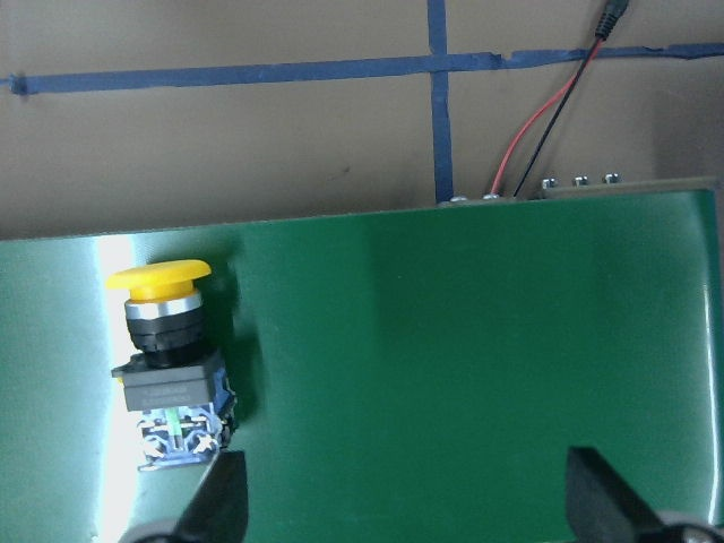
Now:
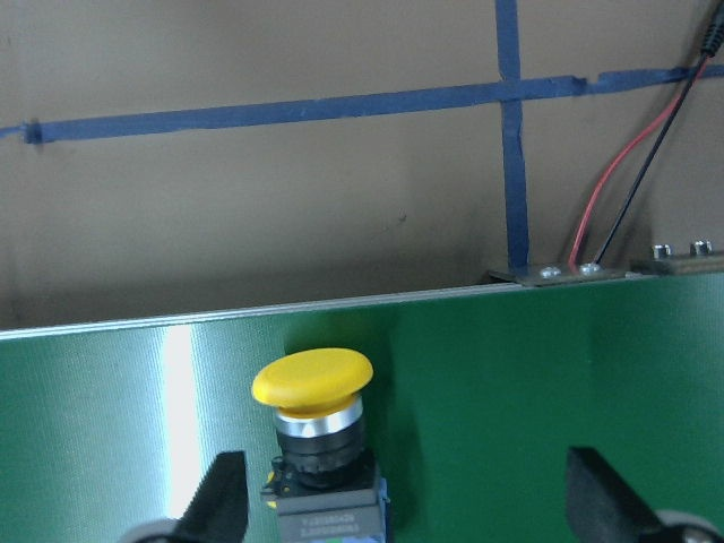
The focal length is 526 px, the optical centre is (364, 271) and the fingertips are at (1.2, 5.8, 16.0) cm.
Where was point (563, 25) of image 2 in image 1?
[483, 10]
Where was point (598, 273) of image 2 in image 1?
[496, 199]
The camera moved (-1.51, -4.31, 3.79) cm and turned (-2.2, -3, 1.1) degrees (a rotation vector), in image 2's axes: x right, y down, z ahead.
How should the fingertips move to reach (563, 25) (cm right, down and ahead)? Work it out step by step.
In image 1: (483, 10)
Lens distortion: small
Without the rotation = (483, 10) rotated by (2.2, 3, -1.1) degrees = (510, -22)
Shift in x = 510 - 563 = -53 px
Pixels from centre = 510 - 364 = 146 px
Depth = (focal length * move right - pixels from centre * move ahead) / shift = (526 * (-1.51) - 146 * 3.79) / (-53) = (-794.26 - 553.34) / (-53) = -1347.6 / (-53) = 25.4 cm
Right of the camera = (x - centre x) * depth / focal length = (563 - 364) * 25.4 / 526 = 9.6 cm
Down from the camera = (y - centre y) * depth / focal length = (25 - 271) * 25.4 / 526 = -11.9 cm
From the fingertips = (right, down, depth) - fingertips = (9.6, -11.9, 25.4) - (1.2, 5.8, 16.0) = (8.4, -17.7, 9.4) cm
Between the fingers? no
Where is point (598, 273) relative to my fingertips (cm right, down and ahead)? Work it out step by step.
In image 1: (496, 199)
Lens distortion: small
Without the rotation = (496, 199) rotated by (2.2, 3, -1.1) degrees = (525, 174)
Shift in y = 174 - 273 = -99 px
Pixels from centre = 174 - 271 = -97 px
Depth = (focal length * move down - pixels from centre * move ahead) / shift = (526 * (-4.31) - (-97) * 3.79) / (-99) = (-2267.06 - (-367.63)) / (-99) = -1899.43 / (-99) = 19.2 cm
Right of the camera = (x - centre x) * depth / focal length = (598 - 364) * 19.2 / 526 = 8.5 cm
Down from the camera = (y - centre y) * depth / focal length = (273 - 271) * 19.2 / 526 = 0.1 cm
From the fingertips = (right, down, depth) - fingertips = (8.5, 0.1, 19.2) - (1.2, 5.8, 16.0) = (7.3, -5.7, 3.2) cm
Between the fingers? no
